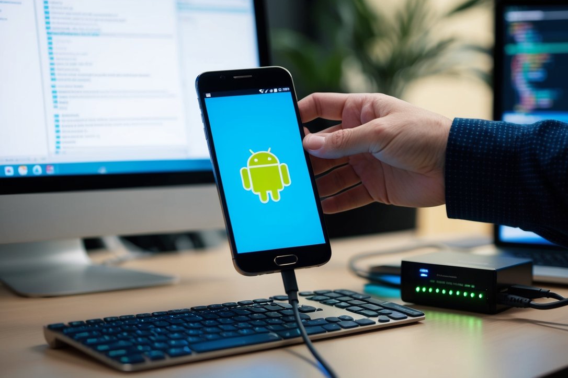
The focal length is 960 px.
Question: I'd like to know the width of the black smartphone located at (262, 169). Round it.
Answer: 3 in.

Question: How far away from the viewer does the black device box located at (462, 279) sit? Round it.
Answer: 30 in.

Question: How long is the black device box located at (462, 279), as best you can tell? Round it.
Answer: 4 in.

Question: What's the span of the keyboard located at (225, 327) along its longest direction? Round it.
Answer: 10 in.

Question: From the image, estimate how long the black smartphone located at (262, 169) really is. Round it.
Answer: 6 in.

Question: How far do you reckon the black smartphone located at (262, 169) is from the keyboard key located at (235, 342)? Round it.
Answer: 6 in.

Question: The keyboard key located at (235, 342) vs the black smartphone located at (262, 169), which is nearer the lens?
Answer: The keyboard key.

